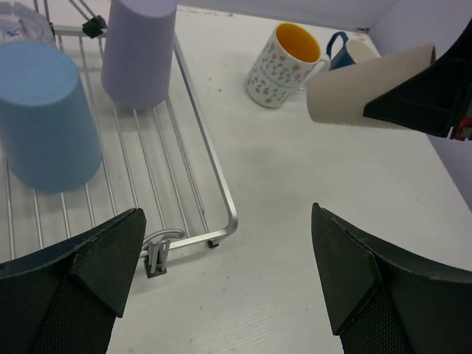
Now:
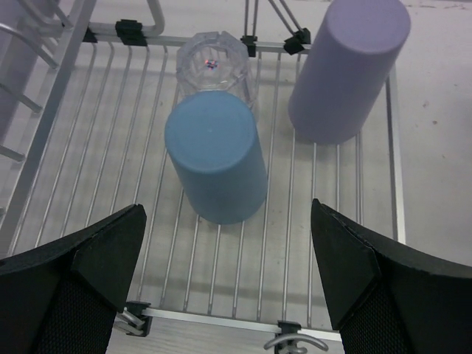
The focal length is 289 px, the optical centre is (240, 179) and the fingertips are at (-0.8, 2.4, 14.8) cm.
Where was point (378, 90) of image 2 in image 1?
[170, 54]
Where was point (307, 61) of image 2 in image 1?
[108, 37]
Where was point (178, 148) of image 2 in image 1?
[0, 88]
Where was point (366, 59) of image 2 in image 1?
[153, 22]
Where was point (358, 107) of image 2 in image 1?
[159, 68]
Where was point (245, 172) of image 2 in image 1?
[79, 116]
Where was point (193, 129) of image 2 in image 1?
[14, 71]
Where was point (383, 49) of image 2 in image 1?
[163, 14]
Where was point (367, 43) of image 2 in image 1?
[151, 10]
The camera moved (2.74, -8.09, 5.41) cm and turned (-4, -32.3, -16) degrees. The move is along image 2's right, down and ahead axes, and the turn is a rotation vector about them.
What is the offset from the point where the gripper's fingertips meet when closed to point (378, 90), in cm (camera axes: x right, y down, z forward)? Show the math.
In image 1: (170, 54)
Lens distortion: small
Corrected for the turn = (170, 54) rotated by (4, 32.3, 16) degrees = (382, 29)
Parallax in y = 29 - 90 = -61 px
Pixels from centre = 29 - 179 = -150 px
Depth = (focal length × move down - pixels from centre × move ahead) / parallax = (289 × (-8.09) - (-150) × 5.41) / (-61) = (-2338.01 - (-811.5)) / (-61) = -1526.51 / (-61) = 25.0 cm
Right of the camera = (x - centre x) × depth / focal length = (378 - 240) × 25.0 / 289 = 11.9 cm
Down from the camera = (y - centre y) × depth / focal length = (90 - 179) × 25.0 / 289 = -7.7 cm
Offset = (right, down, depth) - fingertips = (11.9, -7.7, 25.0) - (-0.8, 2.4, 14.8) = (12.7, -10.1, 10.2) cm
Between the fingers? no
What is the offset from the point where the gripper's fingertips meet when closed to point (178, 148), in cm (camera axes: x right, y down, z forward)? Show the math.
In image 1: (0, 88)
Lens distortion: small
Corrected for the turn = (0, 88) rotated by (4, 32.3, 16) degrees = (226, 56)
Parallax in y = 56 - 148 = -92 px
Pixels from centre = 56 - 179 = -123 px
Depth = (focal length × move down - pixels from centre × move ahead) / parallax = (289 × (-8.09) - (-123) × 5.41) / (-92) = (-2338.01 - (-665.43)) / (-92) = -1672.58 / (-92) = 18.2 cm
Right of the camera = (x - centre x) × depth / focal length = (178 - 240) × 18.2 / 289 = -3.9 cm
Down from the camera = (y - centre y) × depth / focal length = (148 - 179) × 18.2 / 289 = -2.0 cm
Offset = (right, down, depth) - fingertips = (-3.9, -2.0, 18.2) - (-0.8, 2.4, 14.8) = (-3.1, -4.4, 3.4) cm
Between the fingers? no
